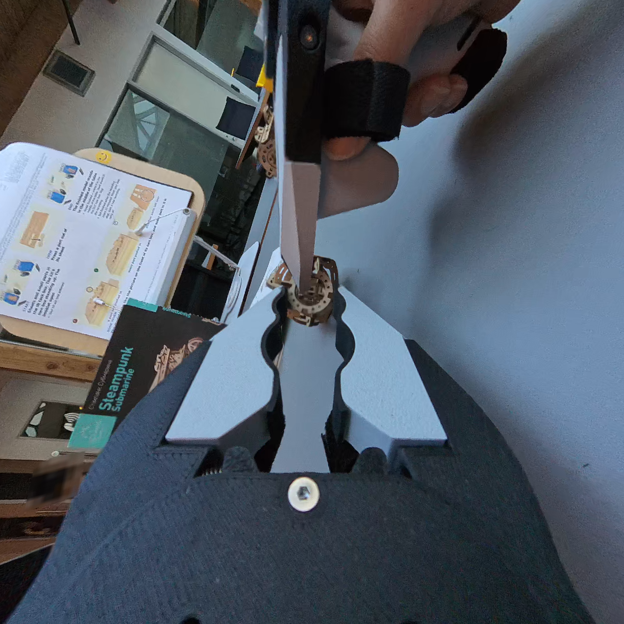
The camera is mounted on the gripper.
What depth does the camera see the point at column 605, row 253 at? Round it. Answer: 8 cm
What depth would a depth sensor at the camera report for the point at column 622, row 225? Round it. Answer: 8 cm
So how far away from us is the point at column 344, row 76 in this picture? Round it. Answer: 10 cm
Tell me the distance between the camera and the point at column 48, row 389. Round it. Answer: 343 cm
